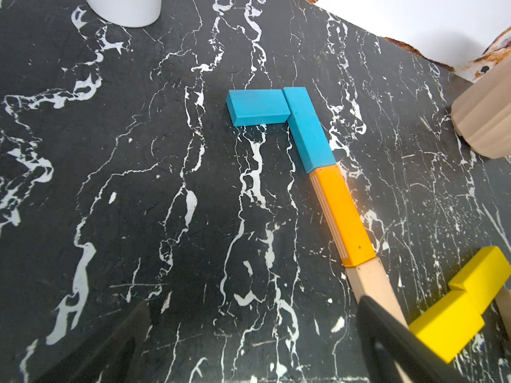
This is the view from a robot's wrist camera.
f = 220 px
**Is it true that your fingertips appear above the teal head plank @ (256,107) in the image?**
nope

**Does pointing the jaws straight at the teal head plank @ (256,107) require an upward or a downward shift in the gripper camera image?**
up

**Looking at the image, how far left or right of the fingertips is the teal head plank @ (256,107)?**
3 mm right

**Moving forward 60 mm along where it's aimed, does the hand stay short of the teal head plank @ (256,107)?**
yep

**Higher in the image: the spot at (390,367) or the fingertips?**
the fingertips

